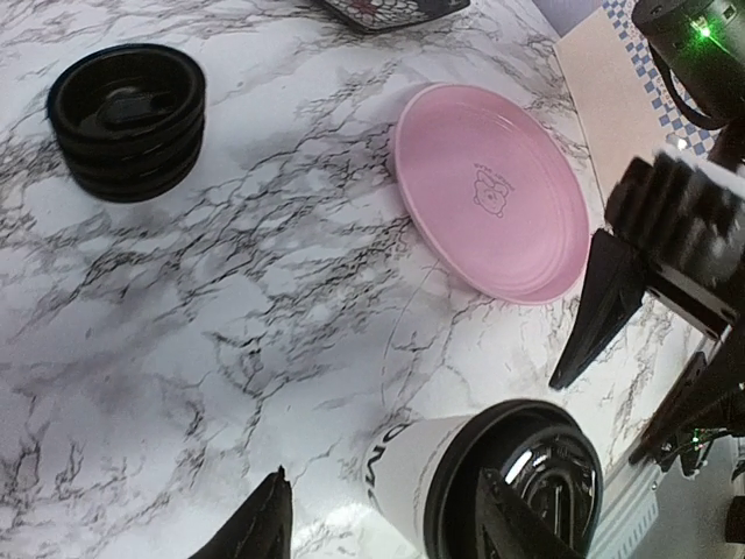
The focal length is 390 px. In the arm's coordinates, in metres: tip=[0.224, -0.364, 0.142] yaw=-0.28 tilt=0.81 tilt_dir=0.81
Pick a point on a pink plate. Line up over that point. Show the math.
Pink plate: pixel (490, 189)
Going straight down, the gripper lands at: (284, 438)
Error right in the picture: about 0.161 m
Error up in the picture: about 0.187 m
Picture right, in the arm's axes = (cos(yaw), sin(yaw)) = (cos(-0.28), sin(-0.28)) = (0.961, -0.276)
Picture up, in the arm's axes = (-sin(yaw), cos(yaw)) = (0.276, 0.961)
Move = error right * picture right + error up * picture up = 0.161 * (0.961, -0.276) + 0.187 * (0.276, 0.961) = (0.206, 0.135) m
Goal = tip + move = (0.224, -0.364) + (0.206, 0.135) = (0.430, -0.229) m
Length of the move = sqrt(0.206^2 + 0.135^2) = 0.246 m
Lined up to begin with (within 0.02 m)? 0.246 >= 0.02, so no
